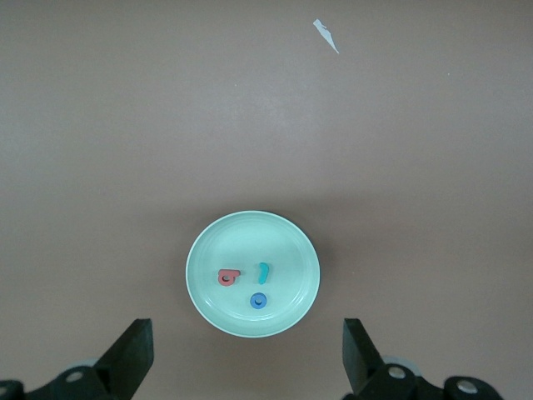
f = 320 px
(1) How distant is the pale mint-green plate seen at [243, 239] from the gripper fingertips?
A. 32.4 cm
B. 16.9 cm
C. 8.8 cm
Solution: A
